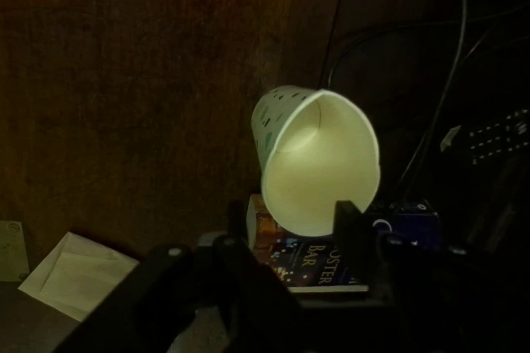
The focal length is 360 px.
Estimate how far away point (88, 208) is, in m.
0.351
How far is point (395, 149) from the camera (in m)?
0.354
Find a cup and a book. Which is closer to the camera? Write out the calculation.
Cup: pixel (316, 142), depth ≈ 31.5 cm
Book: pixel (303, 258), depth ≈ 35.4 cm
Compare the depths: 31.5 < 35.4
Answer: cup
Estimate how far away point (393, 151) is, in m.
0.354
